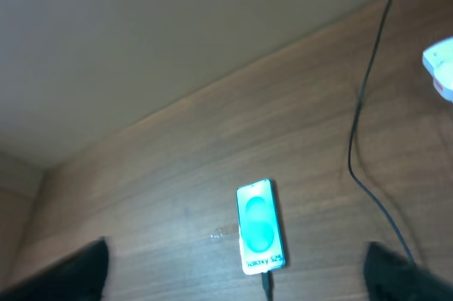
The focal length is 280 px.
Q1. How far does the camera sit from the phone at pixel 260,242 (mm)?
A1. It's about 435 millimeters away.

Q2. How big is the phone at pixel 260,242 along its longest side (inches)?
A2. Somewhere around 5.7 inches.

